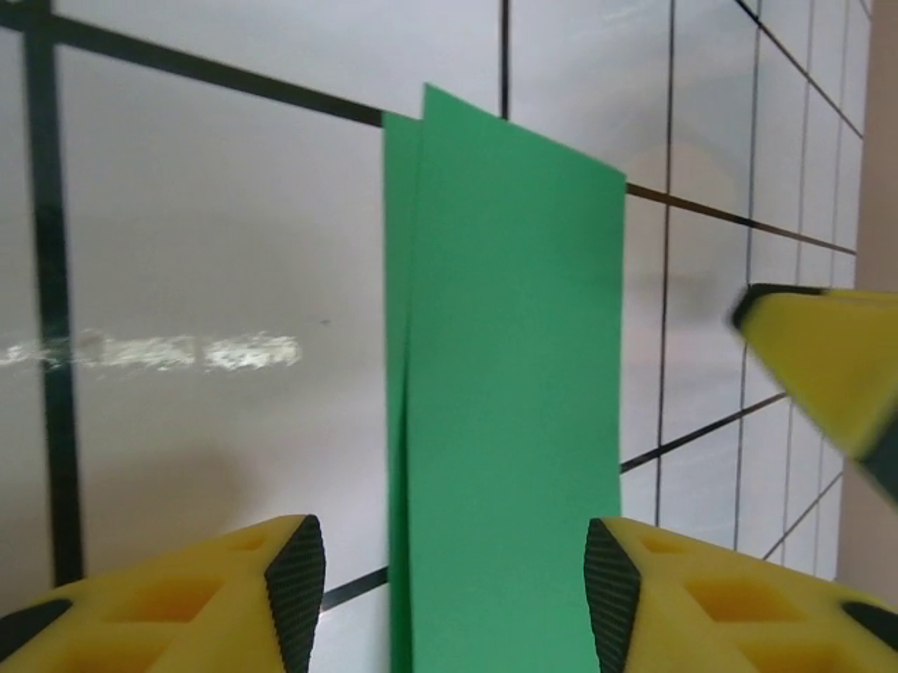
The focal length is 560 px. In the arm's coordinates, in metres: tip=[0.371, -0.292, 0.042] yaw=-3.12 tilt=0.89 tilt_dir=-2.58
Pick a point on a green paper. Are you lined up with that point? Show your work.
Green paper: pixel (519, 223)
Spot straight below the gripper: (343, 498)
Gap right in the image ≈ 0.056 m
Gap up in the image ≈ 0.063 m
Image right, in the arm's axes = (cos(yaw), sin(yaw)) = (cos(-3.12), sin(-3.12)) = (-1.000, -0.022)
Image up, in the arm's axes = (-sin(yaw), cos(yaw)) = (0.022, -1.000)
Move = gap right × image right + gap up × image up = 0.056 × (-1.000, -0.022) + 0.063 × (0.022, -1.000) = (-0.055, -0.064) m
New position = tip + move = (0.371, -0.292) + (-0.055, -0.064) = (0.316, -0.356) m
Length of the move = √((-0.055)² + (-0.064)²) = 0.084 m
Lined up (within 0.02 m)? 0.084 ≥ 0.02, so no
